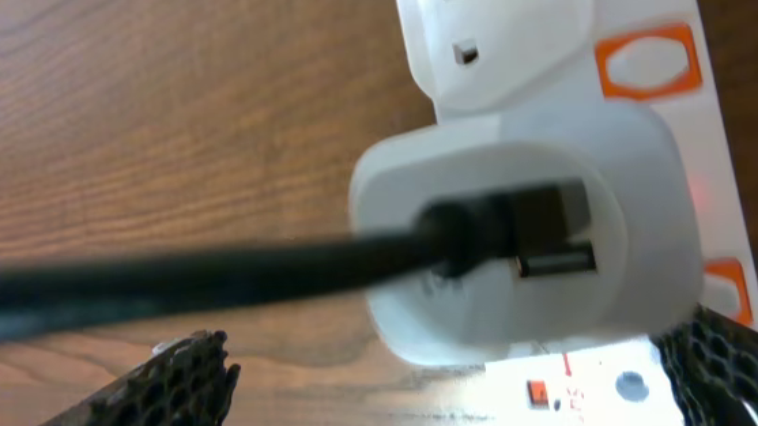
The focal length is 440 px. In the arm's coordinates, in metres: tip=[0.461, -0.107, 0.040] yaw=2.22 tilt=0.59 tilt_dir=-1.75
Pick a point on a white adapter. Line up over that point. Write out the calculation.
White adapter: at (502, 313)
Going straight down, the gripper lands at: (426, 356)
Error right in the image ≈ 0.018 m
Error up in the image ≈ 0.012 m
Image right, in the arm's axes = (cos(yaw), sin(yaw)) = (cos(2.22), sin(2.22)) = (-0.605, 0.797)
Image up, in the arm's axes = (-sin(yaw), cos(yaw)) = (-0.797, -0.605)
Move = error right · image right + error up · image up = 0.018 · (-0.605, 0.797) + 0.012 · (-0.797, -0.605) = (-0.020, 0.007) m
Goal = tip + move = (0.461, -0.107) + (-0.020, 0.007) = (0.441, -0.100) m
Length of the move = √((-0.020)² + 0.007²) = 0.021 m
Lined up before the move (within 0.02 m)? 0.021 ≥ 0.02, so no
